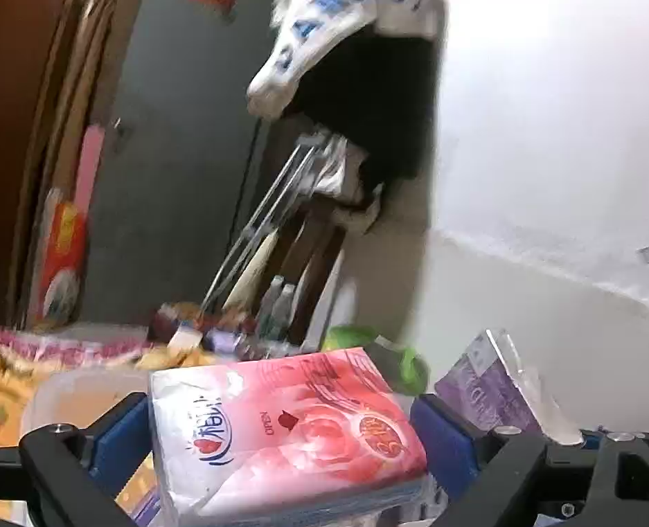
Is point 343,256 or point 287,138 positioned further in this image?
point 287,138

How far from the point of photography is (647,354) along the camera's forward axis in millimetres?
701

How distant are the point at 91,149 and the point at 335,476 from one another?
8.420 feet

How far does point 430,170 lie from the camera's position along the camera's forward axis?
130.6cm

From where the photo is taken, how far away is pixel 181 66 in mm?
2377

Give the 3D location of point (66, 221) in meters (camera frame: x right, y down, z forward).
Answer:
(-1.199, -0.204, 2.197)

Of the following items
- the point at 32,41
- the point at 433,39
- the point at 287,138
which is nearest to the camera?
the point at 433,39

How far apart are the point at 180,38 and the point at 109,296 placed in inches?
53.68

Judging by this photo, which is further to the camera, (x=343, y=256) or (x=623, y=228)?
(x=343, y=256)

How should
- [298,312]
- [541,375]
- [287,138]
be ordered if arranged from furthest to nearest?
[287,138], [298,312], [541,375]

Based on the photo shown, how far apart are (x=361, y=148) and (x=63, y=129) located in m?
1.668

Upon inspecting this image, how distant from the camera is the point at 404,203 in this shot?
1388 millimetres

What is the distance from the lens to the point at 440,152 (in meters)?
1.284

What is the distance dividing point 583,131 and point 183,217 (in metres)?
2.090

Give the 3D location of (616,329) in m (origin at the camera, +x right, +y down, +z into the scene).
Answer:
(0.495, 0.106, 0.766)

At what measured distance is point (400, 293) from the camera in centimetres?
134.0

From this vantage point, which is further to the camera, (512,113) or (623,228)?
(512,113)

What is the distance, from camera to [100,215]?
2.385 metres

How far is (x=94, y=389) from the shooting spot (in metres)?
0.265

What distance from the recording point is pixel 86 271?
2407 millimetres

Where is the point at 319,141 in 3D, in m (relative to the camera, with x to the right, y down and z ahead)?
(-0.013, -0.427, 1.778)

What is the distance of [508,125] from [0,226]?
1.978m

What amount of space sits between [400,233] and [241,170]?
1489mm
